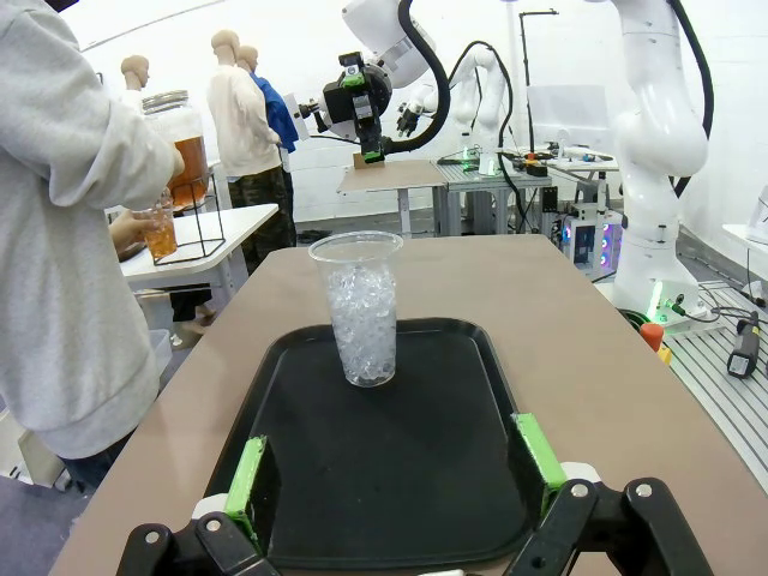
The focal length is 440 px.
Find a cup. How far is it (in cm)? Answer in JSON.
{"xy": [364, 312], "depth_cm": 41.1}
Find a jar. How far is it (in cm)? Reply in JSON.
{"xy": [169, 114], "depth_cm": 79.9}
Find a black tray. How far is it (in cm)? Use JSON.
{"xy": [399, 480], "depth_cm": 33.6}
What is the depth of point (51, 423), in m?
0.41
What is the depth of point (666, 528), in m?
0.08
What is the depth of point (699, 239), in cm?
274.9
